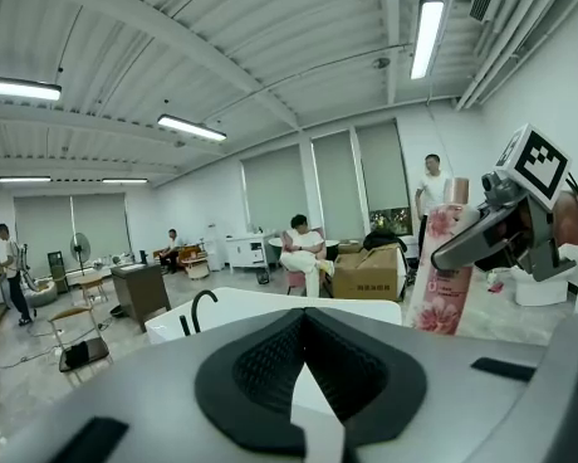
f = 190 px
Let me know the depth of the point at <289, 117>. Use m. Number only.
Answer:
2.836
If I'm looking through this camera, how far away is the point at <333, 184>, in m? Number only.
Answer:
3.470
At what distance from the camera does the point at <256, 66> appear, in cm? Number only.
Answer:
169.5
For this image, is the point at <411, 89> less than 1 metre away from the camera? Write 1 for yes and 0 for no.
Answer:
0
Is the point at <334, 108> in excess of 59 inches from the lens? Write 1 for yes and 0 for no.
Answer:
1
